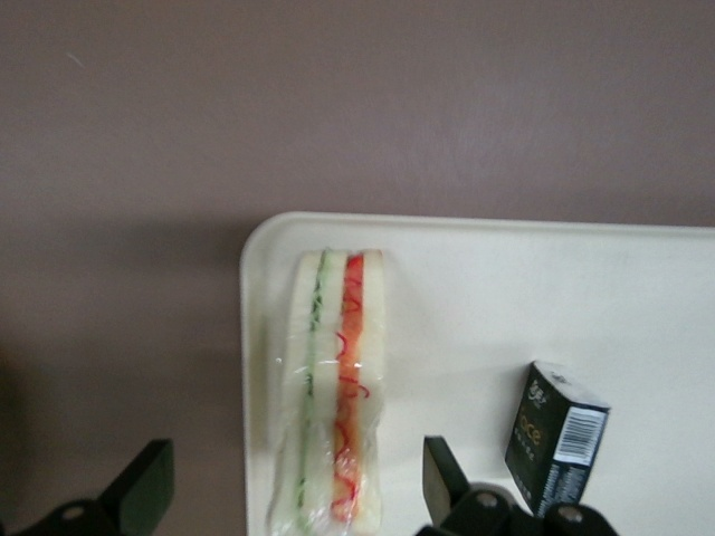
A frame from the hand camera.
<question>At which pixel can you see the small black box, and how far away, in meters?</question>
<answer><555, 427>, 0.231 m</answer>
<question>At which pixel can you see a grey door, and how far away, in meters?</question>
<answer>Grey door not found.</answer>
